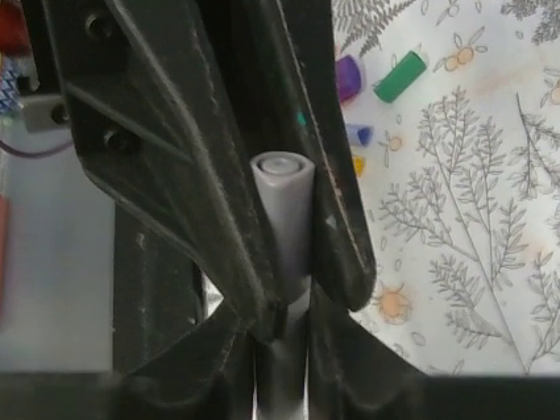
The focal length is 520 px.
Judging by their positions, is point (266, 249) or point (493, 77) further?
point (493, 77)

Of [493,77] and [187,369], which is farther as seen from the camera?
[493,77]

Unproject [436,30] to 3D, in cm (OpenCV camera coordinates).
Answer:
(8.8, -10.0, 29.0)

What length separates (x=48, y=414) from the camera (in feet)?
0.11

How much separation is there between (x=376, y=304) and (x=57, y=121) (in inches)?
7.37

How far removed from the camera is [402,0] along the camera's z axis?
12.41 inches

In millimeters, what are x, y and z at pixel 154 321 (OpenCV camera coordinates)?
(-102, 92, 423)

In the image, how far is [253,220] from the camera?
0.303 ft

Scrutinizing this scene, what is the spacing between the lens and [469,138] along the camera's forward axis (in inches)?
10.16

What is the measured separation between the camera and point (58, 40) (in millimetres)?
120

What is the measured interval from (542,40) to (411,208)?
3.99 inches

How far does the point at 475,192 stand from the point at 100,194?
0.43 meters

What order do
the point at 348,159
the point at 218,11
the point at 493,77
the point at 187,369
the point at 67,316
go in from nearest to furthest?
1. the point at 187,369
2. the point at 348,159
3. the point at 218,11
4. the point at 493,77
5. the point at 67,316

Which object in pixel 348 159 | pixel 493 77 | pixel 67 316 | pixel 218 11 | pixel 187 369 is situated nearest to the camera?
pixel 187 369

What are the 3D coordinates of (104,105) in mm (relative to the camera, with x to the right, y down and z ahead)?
(-40, -24, 120)

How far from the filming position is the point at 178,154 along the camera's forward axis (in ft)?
0.35

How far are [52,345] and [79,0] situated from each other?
0.52 meters

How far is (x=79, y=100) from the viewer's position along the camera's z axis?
130mm

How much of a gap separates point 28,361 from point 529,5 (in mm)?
605

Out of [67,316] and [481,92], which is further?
[67,316]

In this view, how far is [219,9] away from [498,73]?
180mm

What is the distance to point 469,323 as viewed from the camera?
0.23 m

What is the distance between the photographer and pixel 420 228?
0.27 m
